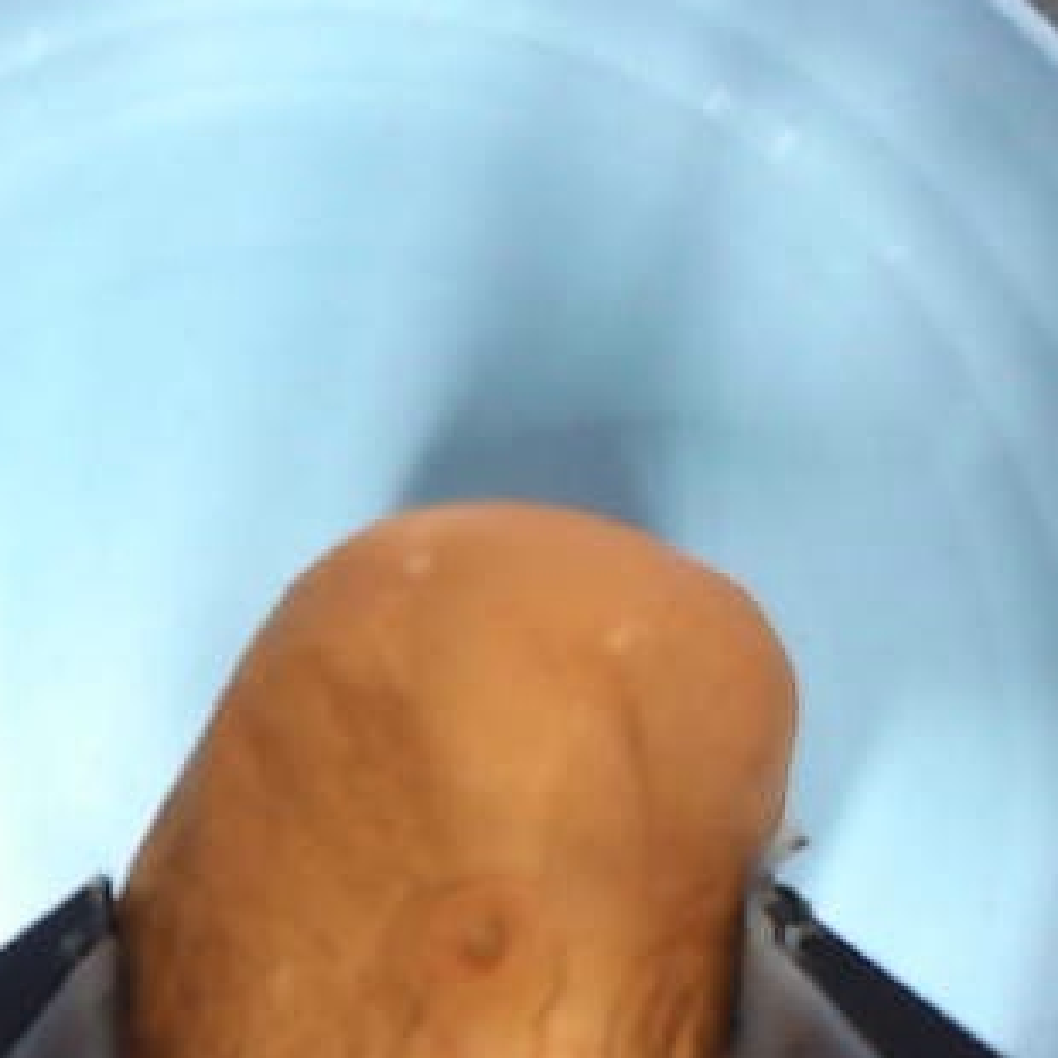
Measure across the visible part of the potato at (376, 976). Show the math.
Real size ≈ 4.9 cm
Edge pixels: (120, 922), (725, 1051)
Size in pixels = √((725 - 120)² + (1051 - 922)²) = 619 px
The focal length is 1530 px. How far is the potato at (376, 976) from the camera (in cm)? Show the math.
Distance = focal length · real size / size in pixels = 1530 · 4.9 / 619 = 12.1 cm
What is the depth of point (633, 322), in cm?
15.8
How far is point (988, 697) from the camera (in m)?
0.160
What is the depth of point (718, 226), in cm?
15.4
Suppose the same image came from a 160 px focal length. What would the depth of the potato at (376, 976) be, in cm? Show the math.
Distance = focal length · real size / size in pixels = 160 · 4.9 / 619 = 1.3 cm
